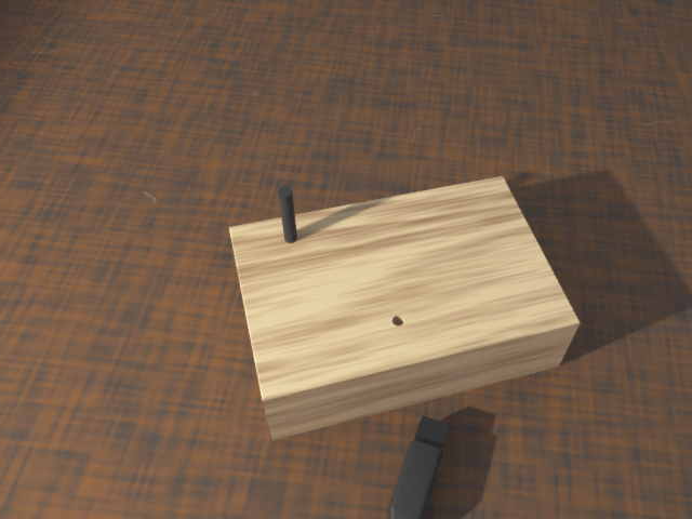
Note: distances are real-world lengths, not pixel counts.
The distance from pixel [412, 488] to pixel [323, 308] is 0.080 m.
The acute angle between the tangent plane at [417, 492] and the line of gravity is 90 degrees.
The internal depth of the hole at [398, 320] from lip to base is 0.005 m.
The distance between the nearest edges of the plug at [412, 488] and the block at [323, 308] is 0.011 m.
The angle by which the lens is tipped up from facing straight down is 37 degrees.
